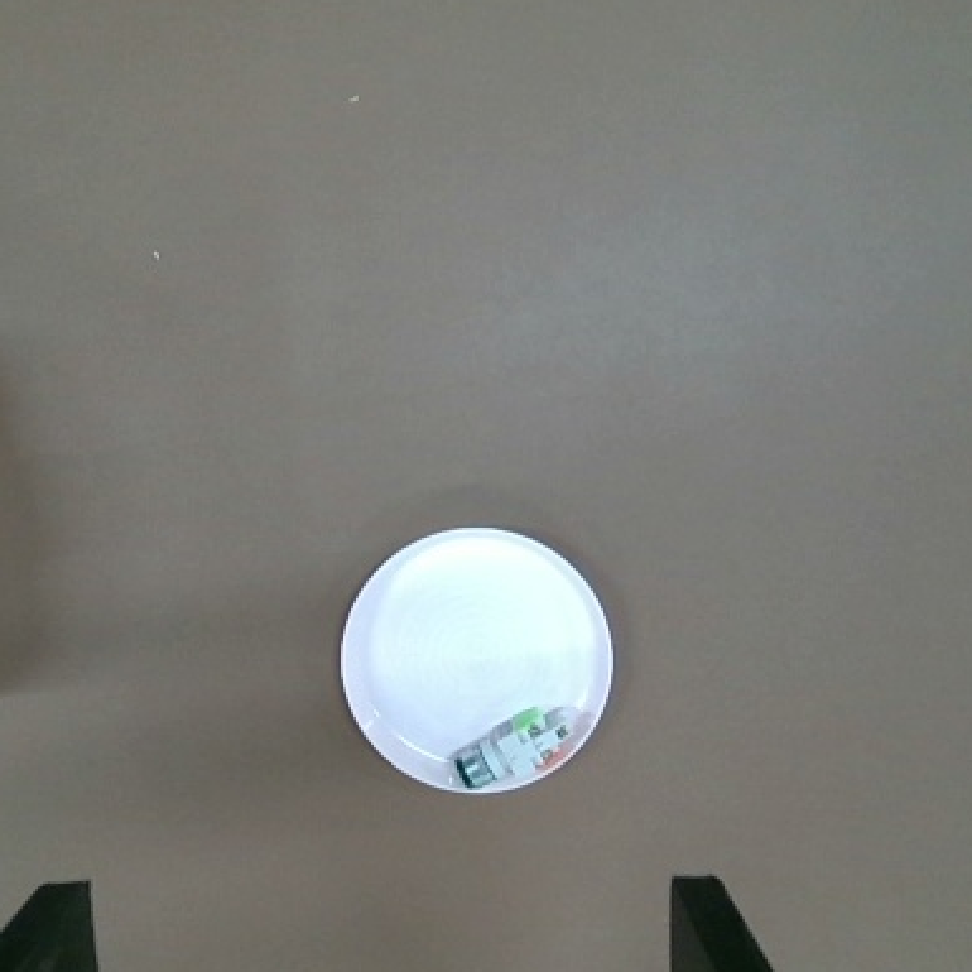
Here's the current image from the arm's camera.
Q1. Judging by the image, how wide do you think the plate seen at 478,637 is?
a) 39.1 cm
b) 8.4 cm
c) 18.1 cm
A1. c

Q2. Say the depth of the plate seen at 478,637.
a) 67.4 cm
b) 31.2 cm
A2. a

